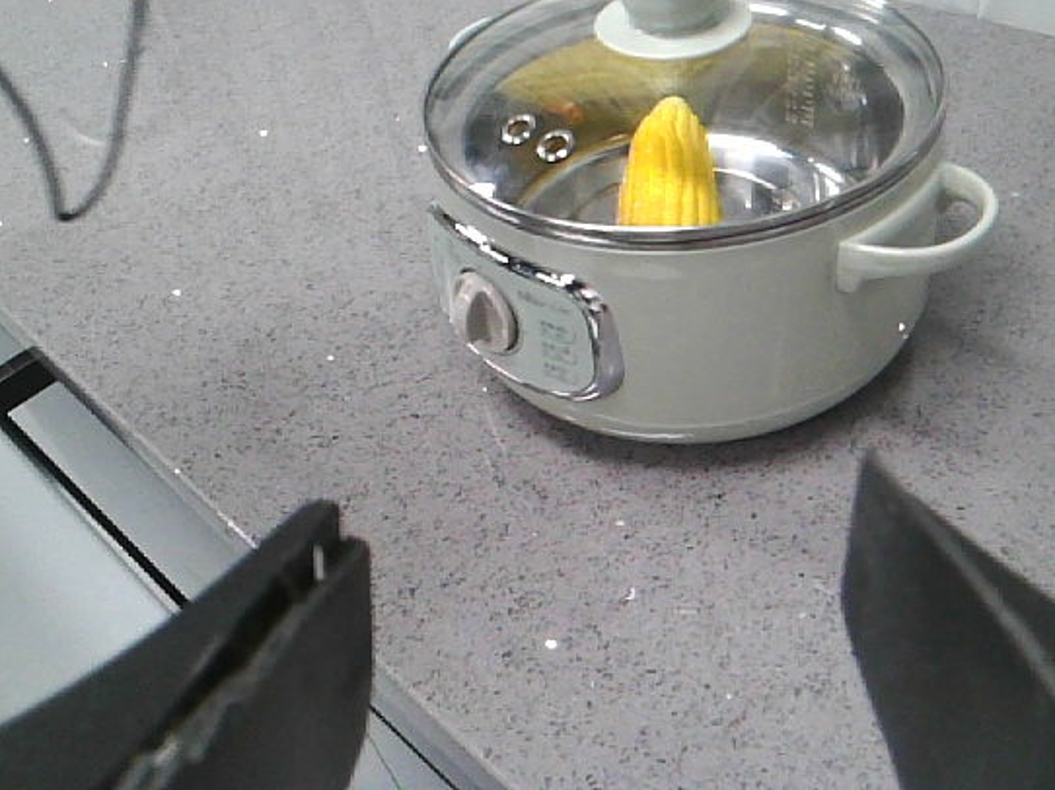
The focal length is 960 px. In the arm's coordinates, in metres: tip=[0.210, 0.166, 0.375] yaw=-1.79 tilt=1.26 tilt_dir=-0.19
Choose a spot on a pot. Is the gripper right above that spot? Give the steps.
Pot: pixel (684, 323)
Spot straight below the gripper: below the image
Offset right in the image ≈ 0.019 m
Offset up in the image ≈ 0.221 m
Image right, in the arm's axes = (cos(yaw), sin(yaw)) = (cos(-1.79), sin(-1.79)) = (-0.217, -0.976)
Image up, in the arm's axes = (-sin(yaw), cos(yaw)) = (0.976, -0.217)
Move = offset right * image right + offset up * image up = 0.019 * (-0.217, -0.976) + 0.221 * (0.976, -0.217) = (0.212, -0.067) m
Goal = tip + move = (0.210, 0.166) + (0.212, -0.067) = (0.422, 0.099) m
Length of the move = sqrt(0.212^2 + (-0.067)^2) = 0.222 m
Lined up (within 0.02 m)? 0.222 >= 0.02, so no
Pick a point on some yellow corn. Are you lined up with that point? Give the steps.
Yellow corn: pixel (668, 170)
Spot straight below the gripper: below the image
Offset right in the image ≈ 0.022 m
Offset up in the image ≈ 0.336 m
Image right, in the arm's axes = (cos(yaw), sin(yaw)) = (cos(-1.79), sin(-1.79)) = (-0.217, -0.976)
Image up, in the arm's axes = (-sin(yaw), cos(yaw)) = (0.976, -0.217)
Move = offset right * image right + offset up * image up = 0.022 * (-0.217, -0.976) + 0.336 * (0.976, -0.217) = (0.323, -0.094) m
Goal = tip + move = (0.210, 0.166) + (0.323, -0.094) = (0.533, 0.072) m
Length of the move = sqrt(0.323^2 + (-0.094)^2) = 0.336 m
Lined up (within 0.02 m)? 0.336 >= 0.02, so no
